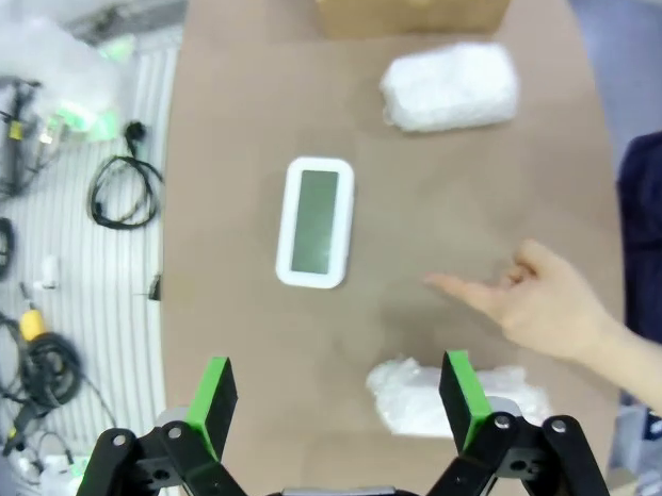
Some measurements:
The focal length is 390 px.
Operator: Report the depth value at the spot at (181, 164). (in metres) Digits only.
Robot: 0.47
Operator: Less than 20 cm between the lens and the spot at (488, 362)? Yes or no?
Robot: no
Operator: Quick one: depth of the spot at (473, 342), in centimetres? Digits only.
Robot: 42
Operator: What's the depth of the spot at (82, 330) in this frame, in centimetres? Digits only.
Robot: 61
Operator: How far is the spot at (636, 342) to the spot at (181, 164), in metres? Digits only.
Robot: 0.53
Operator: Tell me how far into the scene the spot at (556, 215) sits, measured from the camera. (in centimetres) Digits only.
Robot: 42
